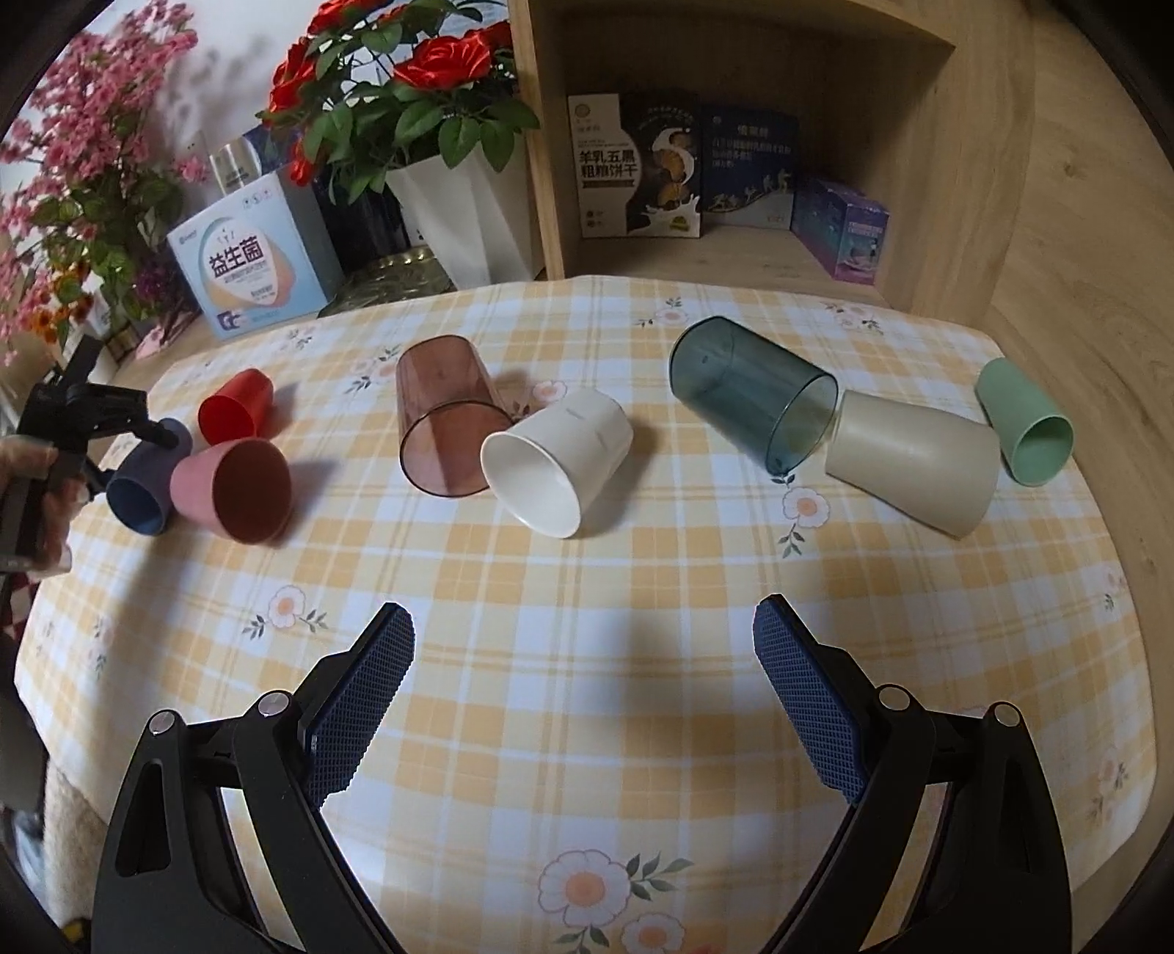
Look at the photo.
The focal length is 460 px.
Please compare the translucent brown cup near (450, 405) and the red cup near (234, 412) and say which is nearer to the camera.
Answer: The translucent brown cup is closer.
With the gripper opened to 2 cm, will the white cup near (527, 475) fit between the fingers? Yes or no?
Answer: No
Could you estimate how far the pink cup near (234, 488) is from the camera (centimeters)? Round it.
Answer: It's about 24 cm away.
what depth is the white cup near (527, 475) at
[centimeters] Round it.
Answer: About 25 cm from the camera.
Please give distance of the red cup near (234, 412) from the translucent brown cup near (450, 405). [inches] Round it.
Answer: They're about 10 in apart.
